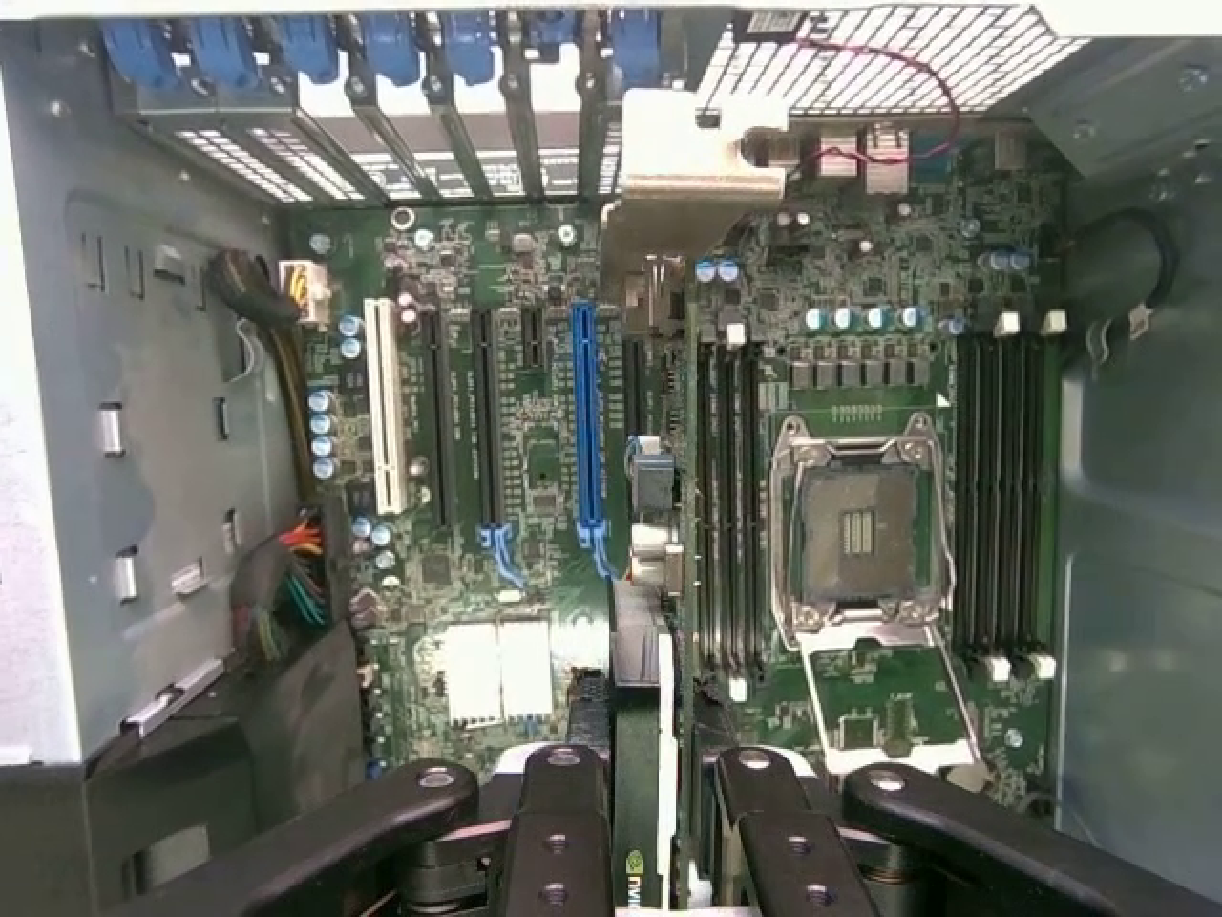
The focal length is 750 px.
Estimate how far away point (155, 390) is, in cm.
21.4
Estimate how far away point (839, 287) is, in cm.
31.6
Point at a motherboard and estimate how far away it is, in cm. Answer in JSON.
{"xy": [863, 333], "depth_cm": 31.8}
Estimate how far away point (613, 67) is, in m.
0.197
